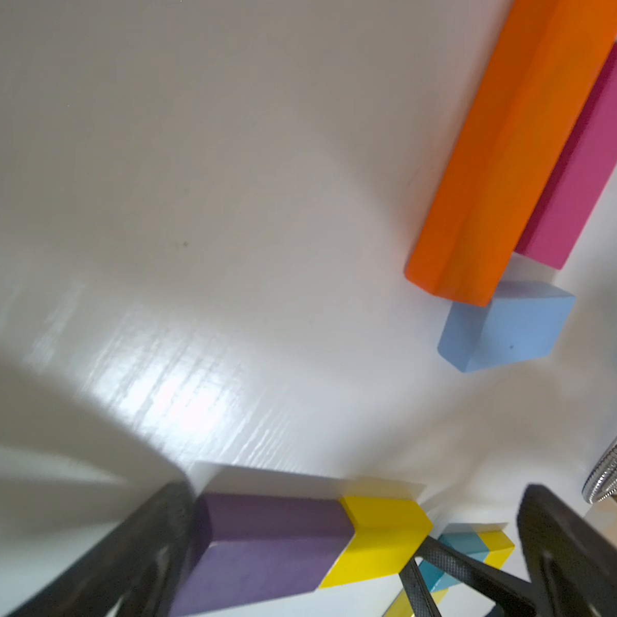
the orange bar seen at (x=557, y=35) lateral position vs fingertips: 0.048 m to the right
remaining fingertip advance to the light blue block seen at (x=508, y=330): 0.048 m
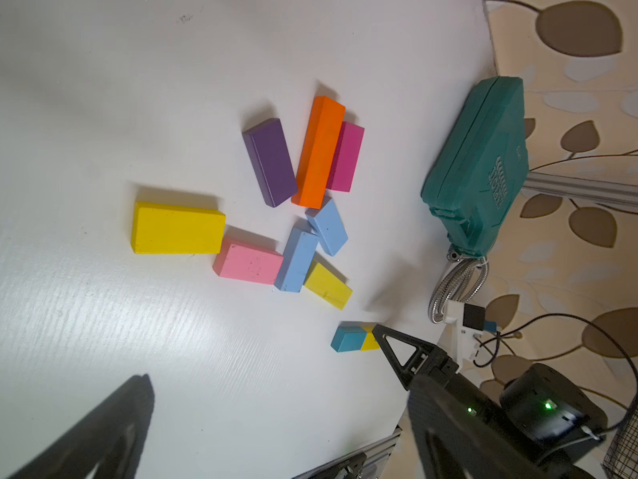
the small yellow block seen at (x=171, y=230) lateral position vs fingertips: 0.074 m to the left
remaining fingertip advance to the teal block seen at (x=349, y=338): 0.212 m
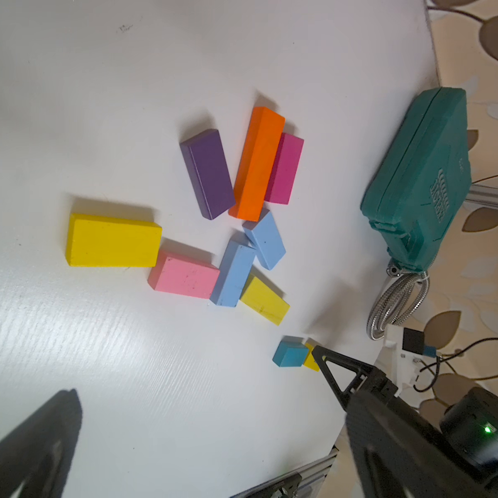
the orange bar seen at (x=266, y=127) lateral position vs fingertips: 0.044 m to the right
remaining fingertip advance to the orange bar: 0.189 m
